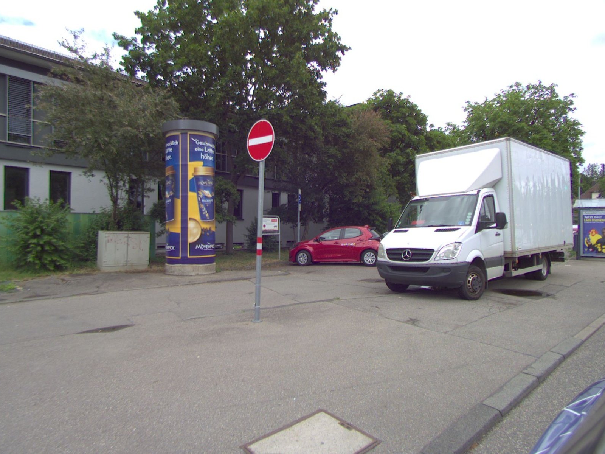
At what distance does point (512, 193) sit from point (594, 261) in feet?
33.4

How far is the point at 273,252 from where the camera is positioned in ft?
62.6

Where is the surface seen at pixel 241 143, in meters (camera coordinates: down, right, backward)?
(-3.62, -2.78, -16.67)

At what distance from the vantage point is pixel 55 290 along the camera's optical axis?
800cm

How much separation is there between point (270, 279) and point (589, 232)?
15.8 metres

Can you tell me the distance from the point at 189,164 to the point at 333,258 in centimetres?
660

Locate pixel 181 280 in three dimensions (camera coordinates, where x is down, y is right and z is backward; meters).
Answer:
(1.31, -3.05, -9.26)

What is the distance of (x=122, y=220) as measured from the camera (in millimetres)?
12788

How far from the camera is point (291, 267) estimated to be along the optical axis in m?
13.3

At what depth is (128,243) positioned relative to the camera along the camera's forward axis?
37.0 feet

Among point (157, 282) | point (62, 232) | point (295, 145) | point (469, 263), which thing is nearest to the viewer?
point (469, 263)

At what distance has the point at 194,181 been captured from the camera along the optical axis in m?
10.2

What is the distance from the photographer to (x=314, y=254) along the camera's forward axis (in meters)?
14.5

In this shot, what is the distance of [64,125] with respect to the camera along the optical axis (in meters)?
9.70

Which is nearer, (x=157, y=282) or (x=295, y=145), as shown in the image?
(x=157, y=282)

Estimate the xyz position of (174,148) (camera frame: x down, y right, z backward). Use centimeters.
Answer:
(-210, -354, -1014)

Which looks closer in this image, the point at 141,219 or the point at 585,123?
the point at 141,219

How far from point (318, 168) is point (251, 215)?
6762 mm

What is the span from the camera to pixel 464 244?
7.37 metres

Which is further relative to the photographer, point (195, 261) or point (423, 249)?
point (195, 261)

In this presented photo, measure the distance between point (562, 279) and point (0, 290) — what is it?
13.7 m

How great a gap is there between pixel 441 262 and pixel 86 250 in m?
11.1

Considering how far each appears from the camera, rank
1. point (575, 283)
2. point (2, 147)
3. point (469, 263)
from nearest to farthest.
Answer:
point (469, 263) < point (575, 283) < point (2, 147)
